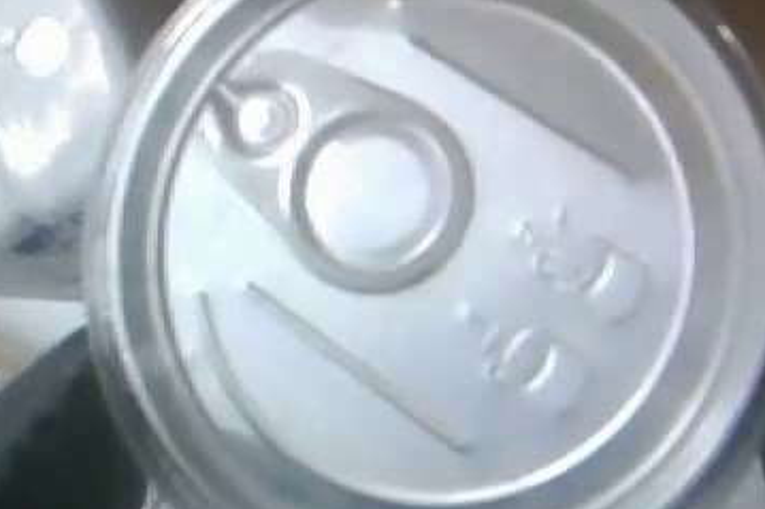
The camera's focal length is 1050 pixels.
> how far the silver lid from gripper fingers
1.1 inches
